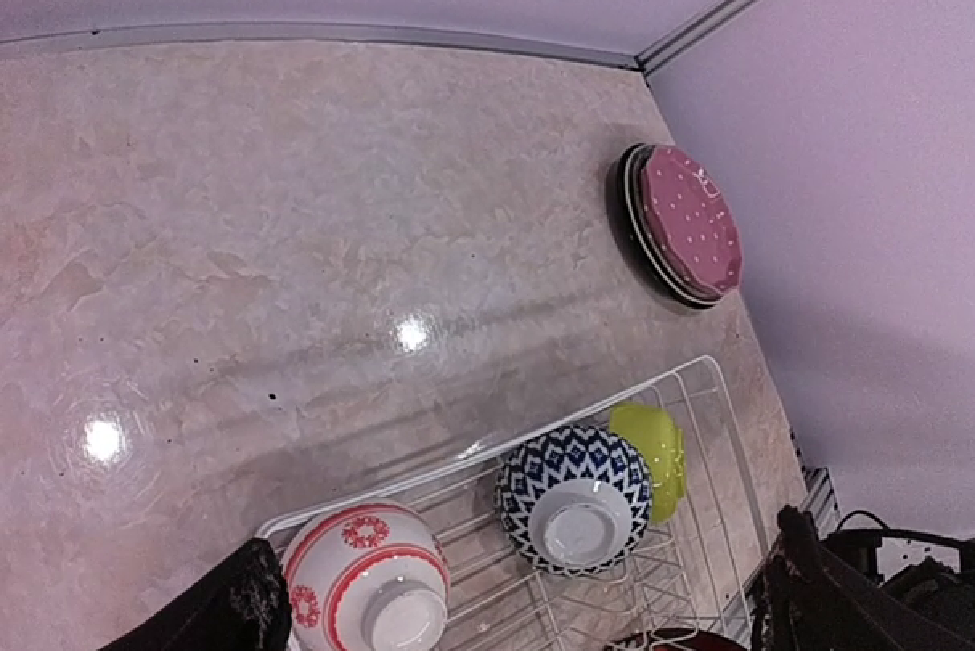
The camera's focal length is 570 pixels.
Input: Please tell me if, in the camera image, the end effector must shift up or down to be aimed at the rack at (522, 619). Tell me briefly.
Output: I'd say down.
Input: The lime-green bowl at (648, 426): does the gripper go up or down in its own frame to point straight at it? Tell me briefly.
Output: It's down in the gripper's frame.
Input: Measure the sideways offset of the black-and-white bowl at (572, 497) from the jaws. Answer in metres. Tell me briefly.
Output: It's 0.036 m to the right.
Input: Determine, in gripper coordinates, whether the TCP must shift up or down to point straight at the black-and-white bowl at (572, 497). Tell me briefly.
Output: You'd move down.
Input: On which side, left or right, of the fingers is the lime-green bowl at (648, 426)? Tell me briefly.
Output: My answer: right.
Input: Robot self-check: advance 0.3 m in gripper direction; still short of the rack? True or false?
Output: False
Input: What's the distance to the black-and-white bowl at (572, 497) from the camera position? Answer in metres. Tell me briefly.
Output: Around 0.344 m.
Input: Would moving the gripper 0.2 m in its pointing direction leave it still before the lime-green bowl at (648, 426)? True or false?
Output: True
